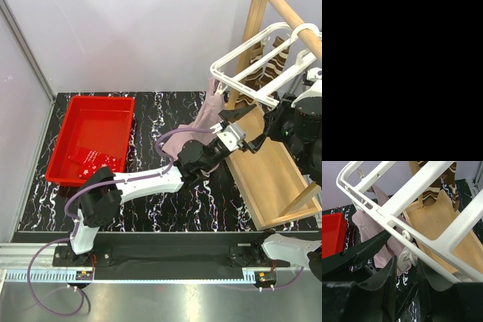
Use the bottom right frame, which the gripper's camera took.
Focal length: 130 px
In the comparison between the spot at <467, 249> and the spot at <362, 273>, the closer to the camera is the spot at <362, 273>.
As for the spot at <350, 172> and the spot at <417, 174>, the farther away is the spot at <350, 172>.
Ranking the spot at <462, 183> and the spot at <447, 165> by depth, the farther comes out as the spot at <462, 183>.
